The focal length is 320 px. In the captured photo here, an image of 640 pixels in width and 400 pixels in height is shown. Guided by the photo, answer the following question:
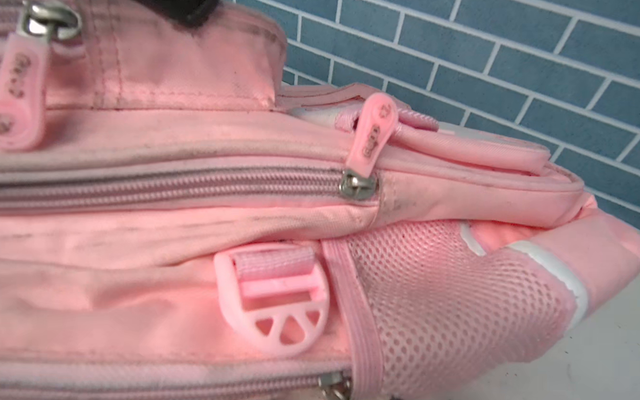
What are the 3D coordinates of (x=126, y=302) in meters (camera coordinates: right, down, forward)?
(-0.055, 0.028, 0.091)

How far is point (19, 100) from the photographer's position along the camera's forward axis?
0.099 m

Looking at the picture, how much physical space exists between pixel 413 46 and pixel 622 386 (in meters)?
0.412

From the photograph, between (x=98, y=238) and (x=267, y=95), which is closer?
(x=98, y=238)

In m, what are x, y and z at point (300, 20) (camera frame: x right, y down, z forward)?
(-0.029, -0.254, 0.521)

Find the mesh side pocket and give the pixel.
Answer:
(451, 299)

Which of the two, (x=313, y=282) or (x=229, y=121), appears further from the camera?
(x=229, y=121)

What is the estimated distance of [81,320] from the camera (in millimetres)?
85

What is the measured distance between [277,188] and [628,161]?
47.3 centimetres

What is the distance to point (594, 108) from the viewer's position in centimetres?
38.1

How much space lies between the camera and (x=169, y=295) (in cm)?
9.4

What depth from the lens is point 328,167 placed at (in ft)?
0.385

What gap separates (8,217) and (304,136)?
0.094 m

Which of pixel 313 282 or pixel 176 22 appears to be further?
pixel 176 22

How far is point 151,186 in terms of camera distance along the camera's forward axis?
0.105 m

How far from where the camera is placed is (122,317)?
0.286 feet

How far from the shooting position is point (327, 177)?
11.6cm

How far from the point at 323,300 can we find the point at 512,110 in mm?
441
